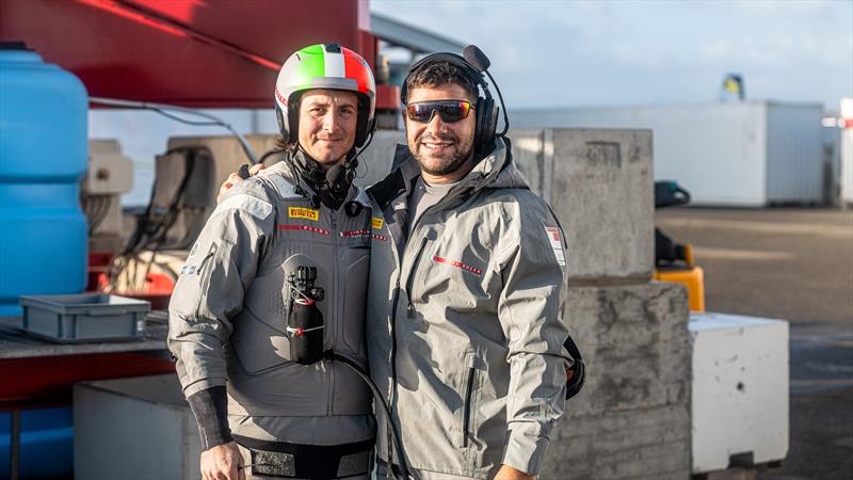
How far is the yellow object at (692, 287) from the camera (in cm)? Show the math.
Endpoints: (654, 278), (704, 278)
Physical span ≈ 33.3 cm
Span in pixels = 704 − 654 = 50 px
Focal length ≈ 1250 px
Distance from the camera = focal length × physical span / span in pixels = 1250 × 33.3 / 50 = 832.5 cm
